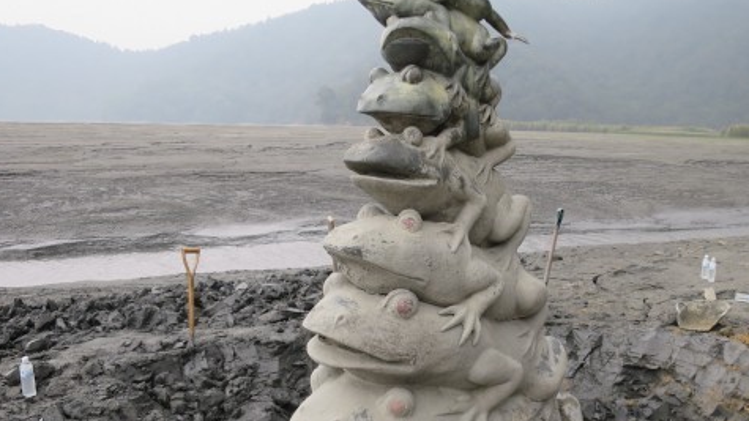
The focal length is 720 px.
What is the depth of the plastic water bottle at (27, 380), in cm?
471.5
